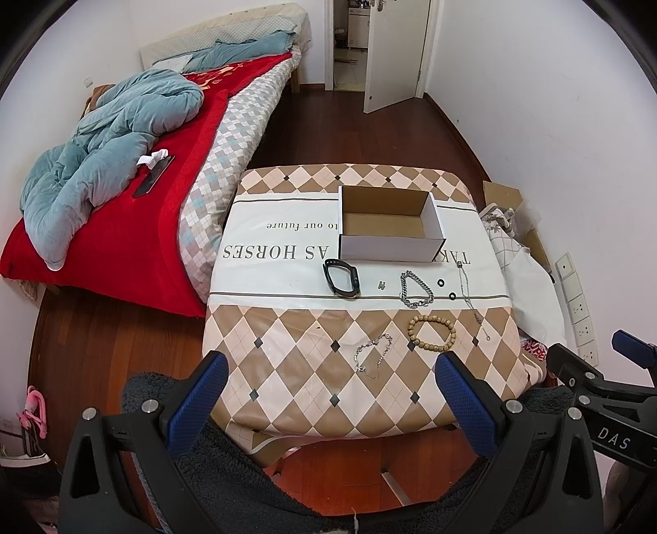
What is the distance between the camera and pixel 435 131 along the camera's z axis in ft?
5.054

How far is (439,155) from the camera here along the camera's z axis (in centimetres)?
137.6

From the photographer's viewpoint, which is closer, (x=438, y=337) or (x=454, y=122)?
(x=438, y=337)

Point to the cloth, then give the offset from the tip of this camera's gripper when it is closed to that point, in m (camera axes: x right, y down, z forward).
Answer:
[287,321], offset (-0.070, 0.033, 0.267)

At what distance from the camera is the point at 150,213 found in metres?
0.453

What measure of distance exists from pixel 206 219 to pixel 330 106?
5.737 ft

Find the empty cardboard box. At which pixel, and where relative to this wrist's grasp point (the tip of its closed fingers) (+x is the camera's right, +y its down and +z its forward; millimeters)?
(390, 224), offset (122, -146, 363)

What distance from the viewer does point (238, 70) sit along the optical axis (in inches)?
41.84

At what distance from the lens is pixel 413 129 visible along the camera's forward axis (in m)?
1.528

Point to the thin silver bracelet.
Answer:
(373, 354)

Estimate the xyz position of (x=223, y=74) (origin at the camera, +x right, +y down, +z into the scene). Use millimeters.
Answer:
(-677, -1288, 1084)

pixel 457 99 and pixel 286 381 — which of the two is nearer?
pixel 286 381

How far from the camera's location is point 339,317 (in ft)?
1.318

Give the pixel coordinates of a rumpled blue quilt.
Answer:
(110,136)

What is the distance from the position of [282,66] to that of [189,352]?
1.596 m

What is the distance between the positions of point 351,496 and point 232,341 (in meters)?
0.651

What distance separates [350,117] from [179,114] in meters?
1.350

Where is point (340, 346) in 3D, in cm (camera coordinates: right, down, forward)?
(1.4, 10.4, 37.8)

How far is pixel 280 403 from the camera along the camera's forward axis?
336 mm

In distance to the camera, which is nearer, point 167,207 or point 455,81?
point 167,207

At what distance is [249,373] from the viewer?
356mm
